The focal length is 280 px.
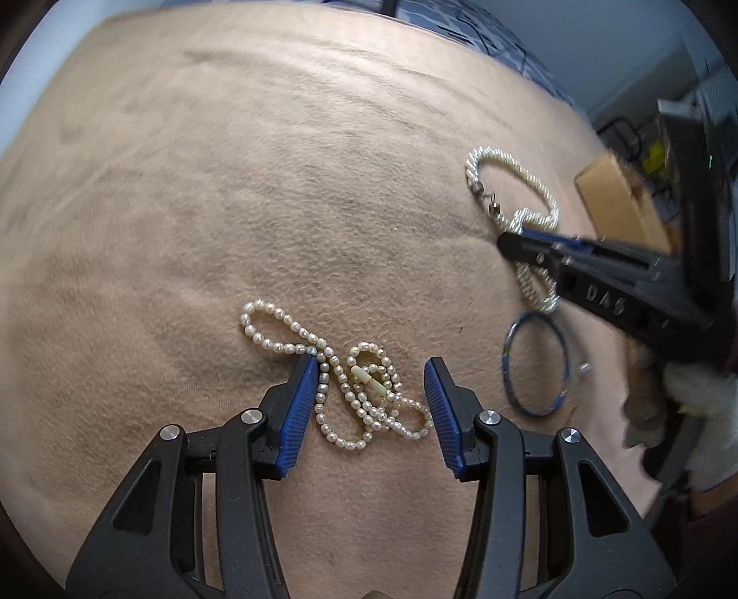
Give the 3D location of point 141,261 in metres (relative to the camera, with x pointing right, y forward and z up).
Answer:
(-0.107, 0.101, 0.014)

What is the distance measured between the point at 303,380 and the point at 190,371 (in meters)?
0.051

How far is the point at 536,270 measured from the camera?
0.571 ft

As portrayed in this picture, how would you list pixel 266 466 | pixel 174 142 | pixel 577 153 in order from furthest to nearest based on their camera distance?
1. pixel 577 153
2. pixel 174 142
3. pixel 266 466

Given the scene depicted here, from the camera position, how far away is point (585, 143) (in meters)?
0.338

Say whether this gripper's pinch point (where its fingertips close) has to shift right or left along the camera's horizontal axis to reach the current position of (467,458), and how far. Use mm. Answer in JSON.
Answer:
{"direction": "right", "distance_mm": 26}

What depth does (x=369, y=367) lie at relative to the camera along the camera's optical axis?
0.403ft

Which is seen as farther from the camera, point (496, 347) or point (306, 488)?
point (496, 347)

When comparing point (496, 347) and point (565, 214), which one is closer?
point (496, 347)

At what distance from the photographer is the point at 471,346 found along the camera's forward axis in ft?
0.469

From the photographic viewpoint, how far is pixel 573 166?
0.273 metres

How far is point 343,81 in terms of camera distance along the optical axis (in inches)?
6.92

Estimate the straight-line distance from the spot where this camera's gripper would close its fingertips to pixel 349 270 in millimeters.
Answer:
46

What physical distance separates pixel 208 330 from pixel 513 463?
11.8 cm

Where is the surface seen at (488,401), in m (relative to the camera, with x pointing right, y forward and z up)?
(0.064, 0.137, -0.060)

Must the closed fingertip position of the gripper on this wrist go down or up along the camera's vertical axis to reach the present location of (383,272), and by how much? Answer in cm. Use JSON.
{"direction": "up", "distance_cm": 4.4}

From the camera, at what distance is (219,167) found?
12.6 cm

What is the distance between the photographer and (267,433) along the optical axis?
0.071 metres

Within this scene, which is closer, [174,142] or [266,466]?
[266,466]

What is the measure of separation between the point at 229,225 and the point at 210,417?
87 mm

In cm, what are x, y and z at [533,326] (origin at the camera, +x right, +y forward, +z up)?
(10.6, 16.2, -2.3)

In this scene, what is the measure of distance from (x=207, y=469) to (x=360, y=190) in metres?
0.145

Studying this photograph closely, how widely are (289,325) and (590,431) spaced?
24.0 centimetres

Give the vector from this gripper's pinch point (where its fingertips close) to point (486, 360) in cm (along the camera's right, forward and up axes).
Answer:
(6.4, 1.3, -0.3)

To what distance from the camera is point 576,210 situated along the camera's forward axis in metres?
0.233

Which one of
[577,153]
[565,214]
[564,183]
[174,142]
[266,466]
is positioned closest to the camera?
[266,466]

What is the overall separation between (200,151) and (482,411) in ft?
0.593
